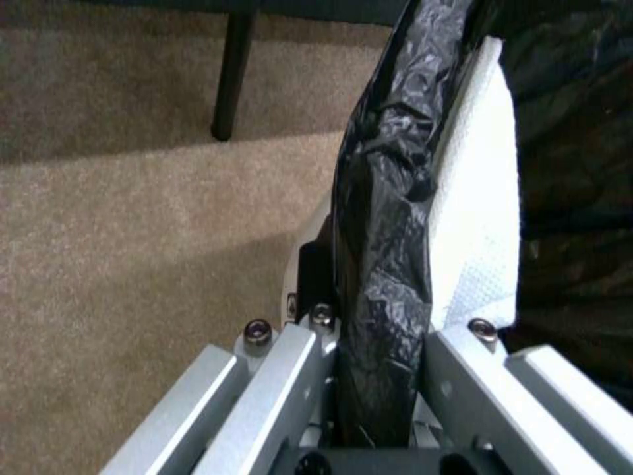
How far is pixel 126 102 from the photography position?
39.0 centimetres

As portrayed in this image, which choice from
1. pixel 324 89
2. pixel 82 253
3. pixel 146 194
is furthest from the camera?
pixel 324 89

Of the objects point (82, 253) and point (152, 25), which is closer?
point (82, 253)

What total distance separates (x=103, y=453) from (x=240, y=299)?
0.17m

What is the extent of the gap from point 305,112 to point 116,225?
286mm

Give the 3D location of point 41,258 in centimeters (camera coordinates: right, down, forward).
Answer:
(-27.8, 1.7, 32.2)

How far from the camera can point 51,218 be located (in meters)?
0.33

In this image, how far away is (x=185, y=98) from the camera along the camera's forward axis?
0.42m

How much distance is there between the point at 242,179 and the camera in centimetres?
42.9

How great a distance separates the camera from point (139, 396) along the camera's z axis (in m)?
0.33

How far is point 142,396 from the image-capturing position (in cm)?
33.0

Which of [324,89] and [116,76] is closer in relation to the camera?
[116,76]

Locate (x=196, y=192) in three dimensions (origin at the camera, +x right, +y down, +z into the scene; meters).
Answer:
(-0.148, -0.042, 0.401)

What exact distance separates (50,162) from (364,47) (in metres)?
0.49

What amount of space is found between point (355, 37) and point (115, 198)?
17.46 inches

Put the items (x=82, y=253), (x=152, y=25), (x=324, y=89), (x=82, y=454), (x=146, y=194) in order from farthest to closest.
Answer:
(x=324, y=89) → (x=152, y=25) → (x=146, y=194) → (x=82, y=253) → (x=82, y=454)

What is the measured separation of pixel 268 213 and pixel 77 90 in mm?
248

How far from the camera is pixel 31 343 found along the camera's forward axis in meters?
0.30

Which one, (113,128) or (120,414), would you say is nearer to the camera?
(120,414)

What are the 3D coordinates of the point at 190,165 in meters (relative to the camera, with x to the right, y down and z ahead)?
(-0.157, -0.067, 0.405)

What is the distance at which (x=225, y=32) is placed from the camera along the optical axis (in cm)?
46.9

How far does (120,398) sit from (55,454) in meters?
0.06

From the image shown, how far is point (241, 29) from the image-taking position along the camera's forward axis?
0.30 metres
